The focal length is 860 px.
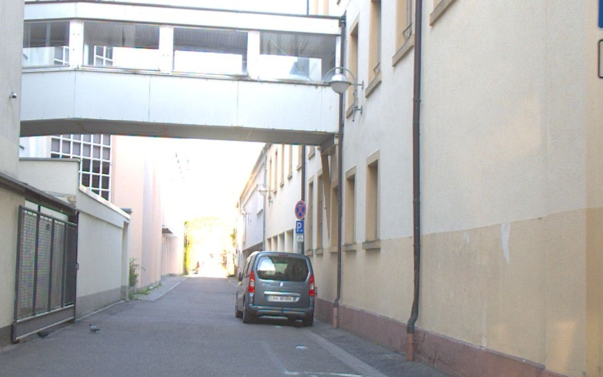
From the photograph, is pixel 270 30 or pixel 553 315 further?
pixel 270 30

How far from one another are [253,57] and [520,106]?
12.6 metres

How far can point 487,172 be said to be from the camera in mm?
9957

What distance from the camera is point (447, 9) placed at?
461 inches

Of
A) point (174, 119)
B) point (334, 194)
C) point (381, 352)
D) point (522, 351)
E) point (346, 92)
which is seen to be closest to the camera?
point (522, 351)

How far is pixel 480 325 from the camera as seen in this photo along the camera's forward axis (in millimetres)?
10001

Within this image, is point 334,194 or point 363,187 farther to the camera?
point 334,194

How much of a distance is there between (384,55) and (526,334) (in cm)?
862

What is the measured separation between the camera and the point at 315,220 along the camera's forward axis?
86.5ft

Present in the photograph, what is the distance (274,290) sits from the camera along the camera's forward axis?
2143 centimetres

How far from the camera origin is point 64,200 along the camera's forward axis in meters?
18.9

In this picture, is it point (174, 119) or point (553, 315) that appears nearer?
point (553, 315)

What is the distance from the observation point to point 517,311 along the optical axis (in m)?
8.74

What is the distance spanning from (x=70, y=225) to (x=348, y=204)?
6271 millimetres

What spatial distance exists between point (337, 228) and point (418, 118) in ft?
32.3

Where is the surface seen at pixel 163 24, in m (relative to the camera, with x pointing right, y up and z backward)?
(-3.28, 3.70, -20.52)

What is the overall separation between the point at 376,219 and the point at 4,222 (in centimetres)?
769

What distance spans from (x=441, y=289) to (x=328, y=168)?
11463 millimetres

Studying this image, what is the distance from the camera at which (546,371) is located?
794 centimetres

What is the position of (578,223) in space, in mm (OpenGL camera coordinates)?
(2277, -276, -7188)

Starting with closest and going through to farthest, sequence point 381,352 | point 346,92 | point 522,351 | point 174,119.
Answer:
1. point 522,351
2. point 381,352
3. point 346,92
4. point 174,119

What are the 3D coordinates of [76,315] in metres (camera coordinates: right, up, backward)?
(-4.88, -2.63, -18.54)

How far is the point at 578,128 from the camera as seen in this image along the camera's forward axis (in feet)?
23.8
